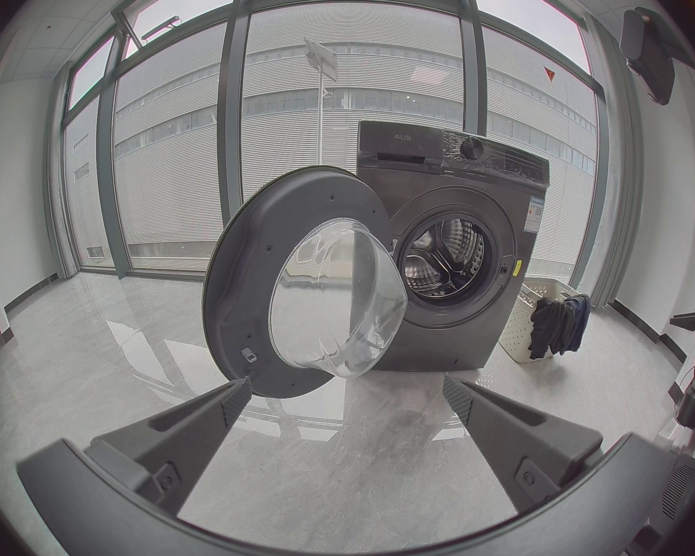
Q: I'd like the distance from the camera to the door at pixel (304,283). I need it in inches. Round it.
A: The door at pixel (304,283) sits about 11 inches away.
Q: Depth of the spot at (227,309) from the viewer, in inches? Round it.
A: About 9 inches.
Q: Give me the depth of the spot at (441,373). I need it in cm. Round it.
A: Its depth is about 76 centimetres.
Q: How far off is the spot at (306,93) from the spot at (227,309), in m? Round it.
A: approx 1.34 metres
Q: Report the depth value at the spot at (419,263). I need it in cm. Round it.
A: The depth is 65 centimetres.
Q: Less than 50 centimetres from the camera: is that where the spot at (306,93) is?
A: no
